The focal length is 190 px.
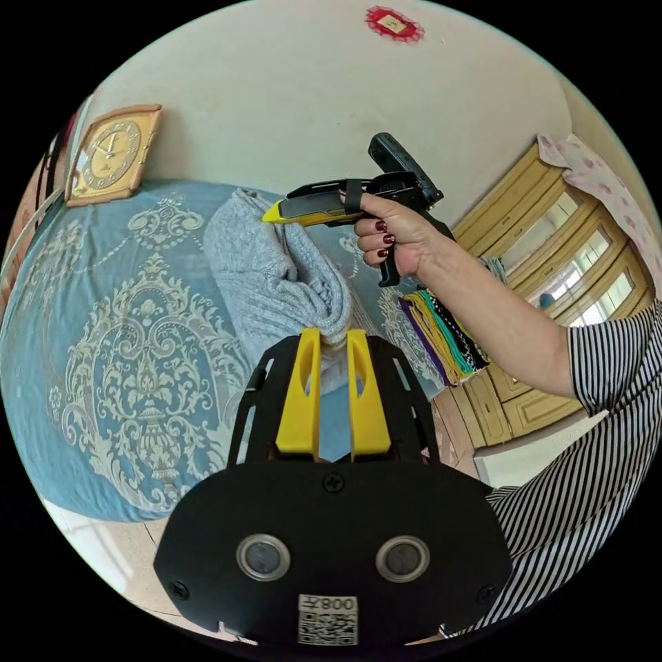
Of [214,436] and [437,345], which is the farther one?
[437,345]

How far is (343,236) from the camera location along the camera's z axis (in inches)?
34.61

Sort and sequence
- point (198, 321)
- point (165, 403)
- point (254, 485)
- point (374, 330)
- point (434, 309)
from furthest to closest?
point (434, 309), point (374, 330), point (198, 321), point (165, 403), point (254, 485)

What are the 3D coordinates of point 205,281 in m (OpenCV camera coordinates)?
(-0.309, -0.133, 0.400)

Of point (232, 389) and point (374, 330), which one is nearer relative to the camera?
point (232, 389)

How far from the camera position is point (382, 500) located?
0.137ft

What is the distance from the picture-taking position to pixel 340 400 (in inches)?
15.79

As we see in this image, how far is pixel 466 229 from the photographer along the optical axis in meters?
1.396

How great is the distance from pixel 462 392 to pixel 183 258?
2283 millimetres

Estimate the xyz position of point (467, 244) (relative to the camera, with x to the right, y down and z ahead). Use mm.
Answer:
(1247, -847, 1419)

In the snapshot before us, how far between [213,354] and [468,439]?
2332mm

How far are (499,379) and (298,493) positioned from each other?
2082 millimetres

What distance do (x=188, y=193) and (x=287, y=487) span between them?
94.3cm

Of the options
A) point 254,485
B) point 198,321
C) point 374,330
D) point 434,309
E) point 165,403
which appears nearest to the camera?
point 254,485

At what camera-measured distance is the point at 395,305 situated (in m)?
0.769

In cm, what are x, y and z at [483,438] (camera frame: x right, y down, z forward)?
(156.8, 106.7, 148.0)

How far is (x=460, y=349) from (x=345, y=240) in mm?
701

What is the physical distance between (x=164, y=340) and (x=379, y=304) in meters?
0.669

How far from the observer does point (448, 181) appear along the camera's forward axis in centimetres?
101.1

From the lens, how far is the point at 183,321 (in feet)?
1.082

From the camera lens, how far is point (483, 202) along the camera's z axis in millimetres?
1189

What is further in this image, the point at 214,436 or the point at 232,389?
the point at 232,389

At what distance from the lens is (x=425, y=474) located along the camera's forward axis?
0.047 m
